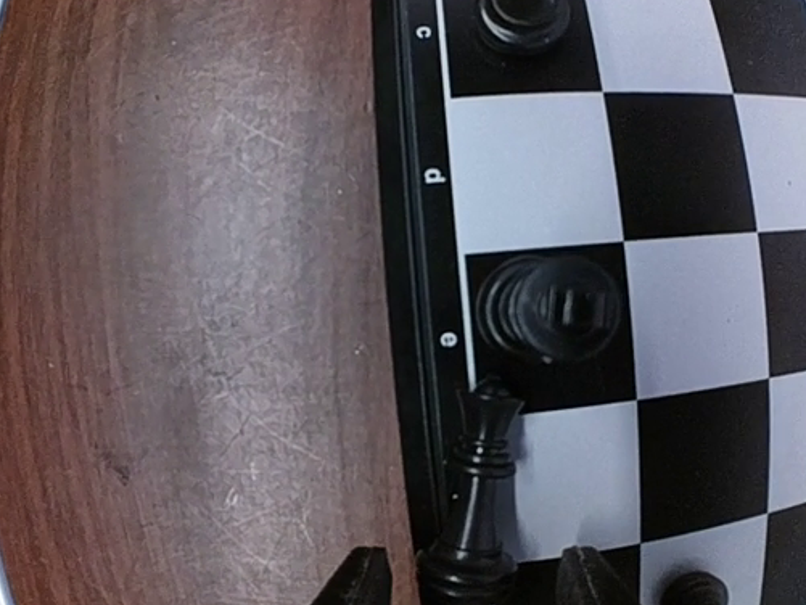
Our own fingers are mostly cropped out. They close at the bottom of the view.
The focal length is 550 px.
Query: Break down the path from the hand to the board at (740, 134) into its three gripper-frame parts. [mm] No need to be exact.
Result: The board is 59 mm to the right, 74 mm up and 49 mm forward.
Query: Check whether the black pawn at (694, 602) lies right of the TCP.
Result: yes
Query: What's the camera's distance to the black pawn at (694, 602), in mm? No need to be exact.
Result: It's roughly 96 mm from the lens.
Query: In the picture from the camera on the wrist, what's the up/down difference between the black pawn at (694, 602) and the gripper's direction line, in mm? No need to be exact.
Result: Approximately 14 mm down.
Query: sideways and vertical correction to aim the gripper at the black chessman at (465, 568), in mm? No need to be exact.
Result: 2 mm to the left and 5 mm up, then it's aligned.
